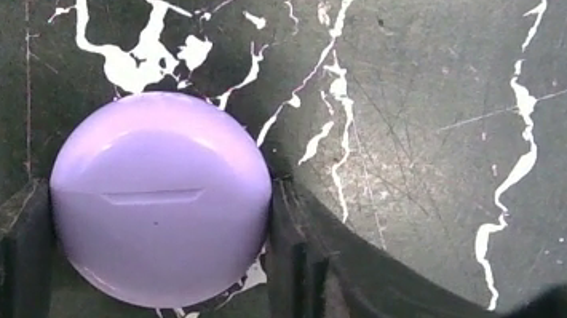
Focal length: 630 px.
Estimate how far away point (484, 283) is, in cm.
16.0
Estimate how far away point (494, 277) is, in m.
0.159
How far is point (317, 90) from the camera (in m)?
0.146
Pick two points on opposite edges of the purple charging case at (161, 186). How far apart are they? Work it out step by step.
Physical span ~ 4.9 cm
Edges: (161, 93), (161, 307)
Span in pixels = 307 - 93 = 214 px
